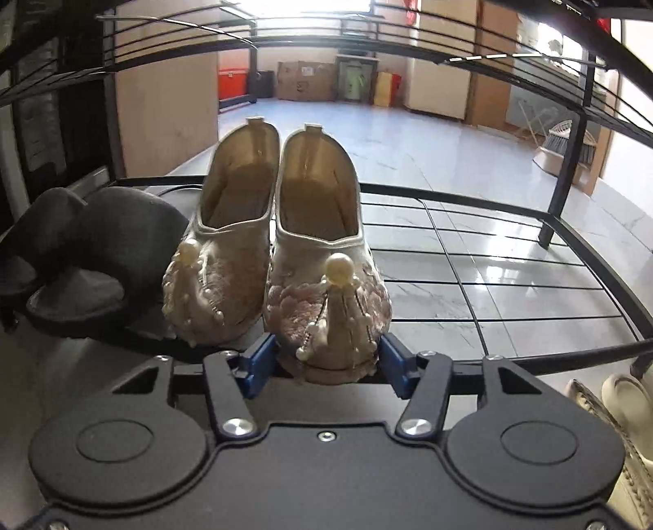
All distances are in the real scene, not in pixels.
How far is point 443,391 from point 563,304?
36.9 cm

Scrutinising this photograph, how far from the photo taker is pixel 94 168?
15.84 inches

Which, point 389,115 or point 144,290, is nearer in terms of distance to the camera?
point 144,290

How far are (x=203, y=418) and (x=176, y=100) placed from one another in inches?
26.15

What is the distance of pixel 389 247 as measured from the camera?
383 mm

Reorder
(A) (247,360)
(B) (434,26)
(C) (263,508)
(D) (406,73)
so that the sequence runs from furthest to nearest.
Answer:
1. (D) (406,73)
2. (B) (434,26)
3. (A) (247,360)
4. (C) (263,508)

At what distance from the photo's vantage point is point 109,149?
0.380m

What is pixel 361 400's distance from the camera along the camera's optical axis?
0.211 meters

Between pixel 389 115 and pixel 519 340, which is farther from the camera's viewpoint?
pixel 389 115

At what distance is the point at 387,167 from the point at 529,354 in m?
0.573

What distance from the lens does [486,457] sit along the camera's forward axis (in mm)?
43

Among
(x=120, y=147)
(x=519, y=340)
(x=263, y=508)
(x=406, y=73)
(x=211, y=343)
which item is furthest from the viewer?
(x=406, y=73)

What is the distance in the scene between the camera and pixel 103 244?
7.23 inches

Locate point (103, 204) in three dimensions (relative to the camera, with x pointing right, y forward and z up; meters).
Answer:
(-0.190, 0.204, 0.055)

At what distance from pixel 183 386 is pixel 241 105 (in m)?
2.027

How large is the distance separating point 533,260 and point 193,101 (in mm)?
805

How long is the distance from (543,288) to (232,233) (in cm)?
38.4

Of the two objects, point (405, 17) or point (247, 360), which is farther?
point (405, 17)

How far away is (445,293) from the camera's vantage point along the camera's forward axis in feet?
1.040

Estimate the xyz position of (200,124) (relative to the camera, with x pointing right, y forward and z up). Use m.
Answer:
(-0.339, 0.699, 0.386)

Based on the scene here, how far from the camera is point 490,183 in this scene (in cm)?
72.4

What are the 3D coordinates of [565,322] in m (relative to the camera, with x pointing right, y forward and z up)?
(0.289, 0.283, -0.066)

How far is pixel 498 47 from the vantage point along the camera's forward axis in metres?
1.522
